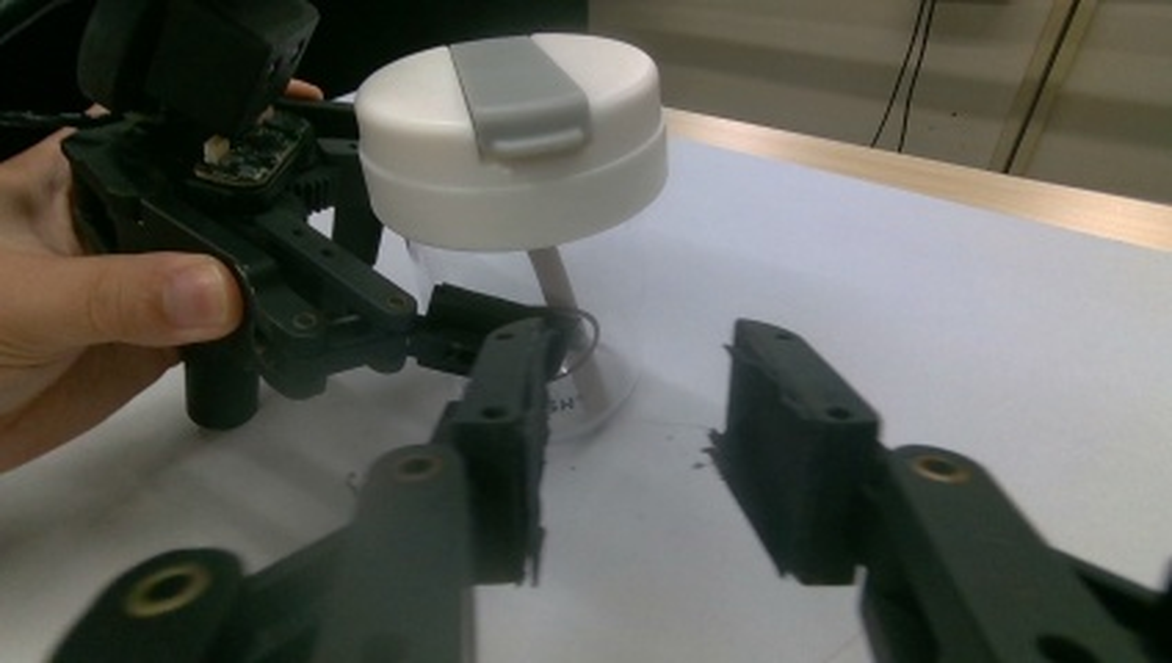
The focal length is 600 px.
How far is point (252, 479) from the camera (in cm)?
20.1
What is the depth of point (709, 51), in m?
1.421
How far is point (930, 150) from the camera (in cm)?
129.8
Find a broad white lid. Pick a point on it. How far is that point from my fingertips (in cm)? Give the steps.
Where the fingertips would meet: pixel (632, 366), depth ≈ 11.2 cm
Broad white lid: pixel (498, 189), depth ≈ 13.2 cm
Ahead = object depth - fingertip depth = 13.2 - 11.2 = 2.0 cm
Right of the fingertips ≈ -2.8 cm
Down from the fingertips ≈ -3.8 cm
Total distance = √(ahead² + right² + down²) = √(2.0² + (-2.8)² + (-3.8)²) = 5.1 cm
